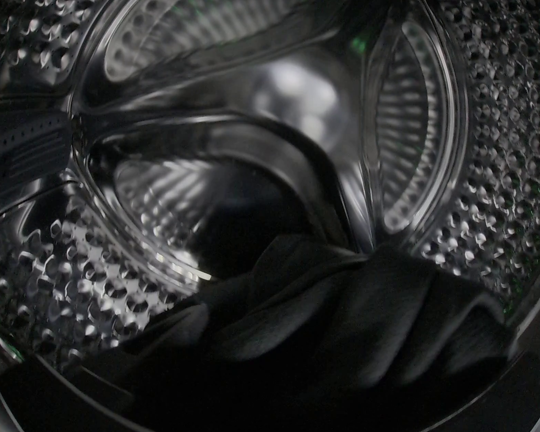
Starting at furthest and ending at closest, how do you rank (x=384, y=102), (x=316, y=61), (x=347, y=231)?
1. (x=347, y=231)
2. (x=384, y=102)
3. (x=316, y=61)

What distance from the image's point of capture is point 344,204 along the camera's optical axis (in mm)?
169

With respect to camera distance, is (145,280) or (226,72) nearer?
(226,72)

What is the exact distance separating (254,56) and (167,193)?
0.153 meters

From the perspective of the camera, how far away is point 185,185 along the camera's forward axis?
0.566 feet

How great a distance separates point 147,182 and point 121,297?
12.7 cm

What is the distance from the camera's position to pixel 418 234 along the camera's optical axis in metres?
0.211

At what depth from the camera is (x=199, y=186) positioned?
174 mm

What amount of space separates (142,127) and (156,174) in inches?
1.97

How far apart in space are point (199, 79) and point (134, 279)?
0.220 m

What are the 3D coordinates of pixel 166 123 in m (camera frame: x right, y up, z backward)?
(-0.095, 0.084, -0.138)

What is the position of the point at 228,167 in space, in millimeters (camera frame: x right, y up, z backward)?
(-39, 45, -159)

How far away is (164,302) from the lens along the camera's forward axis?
188 mm

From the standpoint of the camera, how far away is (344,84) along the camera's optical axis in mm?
113

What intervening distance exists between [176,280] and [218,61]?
0.824 feet

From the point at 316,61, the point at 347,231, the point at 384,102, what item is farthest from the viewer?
the point at 347,231

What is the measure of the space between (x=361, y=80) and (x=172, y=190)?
206 mm

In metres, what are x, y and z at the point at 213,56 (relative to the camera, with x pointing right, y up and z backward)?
(-0.047, 0.131, -0.111)

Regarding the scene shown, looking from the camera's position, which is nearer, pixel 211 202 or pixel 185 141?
pixel 185 141

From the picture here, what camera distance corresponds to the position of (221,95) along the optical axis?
118mm

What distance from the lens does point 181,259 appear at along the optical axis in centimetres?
21.9

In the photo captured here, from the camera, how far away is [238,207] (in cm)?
18.1

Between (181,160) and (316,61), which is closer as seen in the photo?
(316,61)
